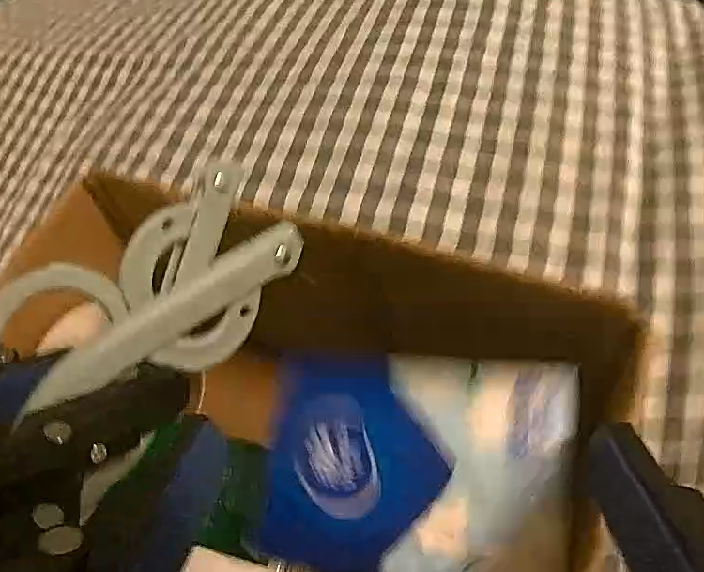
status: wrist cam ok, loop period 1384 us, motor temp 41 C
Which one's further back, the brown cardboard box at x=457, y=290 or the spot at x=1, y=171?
The spot at x=1, y=171 is deeper.
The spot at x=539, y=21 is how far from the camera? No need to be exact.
342 mm or so.
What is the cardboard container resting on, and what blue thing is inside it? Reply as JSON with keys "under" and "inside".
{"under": "checkered cloth", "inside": "blue item with a pale oval logo"}
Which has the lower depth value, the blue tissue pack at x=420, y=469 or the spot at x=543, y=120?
The blue tissue pack at x=420, y=469 is closest.
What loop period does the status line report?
The reported loop period is 1384 us.
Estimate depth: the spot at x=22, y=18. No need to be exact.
Close to 500 mm.
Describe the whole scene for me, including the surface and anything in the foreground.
An open cardboard box sits on a brown and white checkered cloth, with a blue item bearing a pale oval logo and a light, multicoloured printed item inside it. Grey and black gripper linkages with metal screws reach in from the left, and a dark part shows at the right edge. The image is a bit blurry.
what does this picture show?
A wrist-camera view of a grey and black gripper over an open cardboard box with a few items in it, on a checkered cloth.
